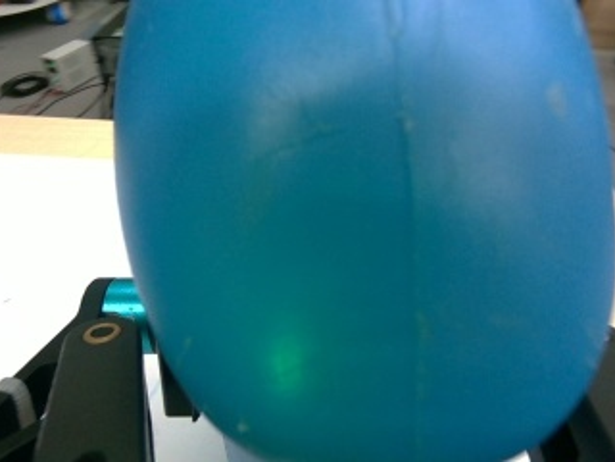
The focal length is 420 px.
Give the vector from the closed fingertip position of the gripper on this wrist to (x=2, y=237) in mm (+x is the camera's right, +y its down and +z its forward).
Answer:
(-199, -2, 144)

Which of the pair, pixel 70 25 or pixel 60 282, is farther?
pixel 70 25

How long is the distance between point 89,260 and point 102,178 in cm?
8.4

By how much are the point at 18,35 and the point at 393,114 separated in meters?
2.951

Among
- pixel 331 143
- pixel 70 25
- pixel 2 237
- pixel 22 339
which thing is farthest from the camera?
pixel 70 25

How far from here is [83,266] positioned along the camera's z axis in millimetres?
245

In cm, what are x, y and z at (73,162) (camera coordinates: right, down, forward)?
(-18.6, -5.4, 31.7)

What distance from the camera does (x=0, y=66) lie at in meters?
1.936

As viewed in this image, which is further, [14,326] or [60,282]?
[60,282]

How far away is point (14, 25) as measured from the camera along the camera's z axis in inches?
91.37

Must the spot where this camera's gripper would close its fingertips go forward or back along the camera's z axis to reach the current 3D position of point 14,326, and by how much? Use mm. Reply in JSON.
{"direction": "forward", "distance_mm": 100}

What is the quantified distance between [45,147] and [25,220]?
0.405ft

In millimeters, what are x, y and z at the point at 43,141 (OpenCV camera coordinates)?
(-245, -83, 366)

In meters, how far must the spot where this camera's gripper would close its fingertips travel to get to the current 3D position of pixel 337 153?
0.066

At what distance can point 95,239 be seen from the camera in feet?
0.855

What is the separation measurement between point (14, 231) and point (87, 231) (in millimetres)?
49

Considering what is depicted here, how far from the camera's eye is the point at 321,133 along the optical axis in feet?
0.160

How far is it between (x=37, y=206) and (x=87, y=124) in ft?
0.470

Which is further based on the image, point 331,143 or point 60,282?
point 60,282

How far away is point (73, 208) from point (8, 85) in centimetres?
203.9

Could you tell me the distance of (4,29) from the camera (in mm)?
2286

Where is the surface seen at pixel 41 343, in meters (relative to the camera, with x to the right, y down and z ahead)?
(-0.140, 0.059, 0.207)

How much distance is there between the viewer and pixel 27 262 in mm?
244

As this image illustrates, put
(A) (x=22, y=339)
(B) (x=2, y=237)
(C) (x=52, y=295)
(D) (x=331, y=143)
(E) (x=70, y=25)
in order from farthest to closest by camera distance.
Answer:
(E) (x=70, y=25)
(B) (x=2, y=237)
(C) (x=52, y=295)
(A) (x=22, y=339)
(D) (x=331, y=143)

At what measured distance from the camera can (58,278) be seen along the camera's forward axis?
0.237m

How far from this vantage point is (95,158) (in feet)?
1.156

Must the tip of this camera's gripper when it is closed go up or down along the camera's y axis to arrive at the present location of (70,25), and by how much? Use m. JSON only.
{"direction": "up", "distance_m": 1.218}
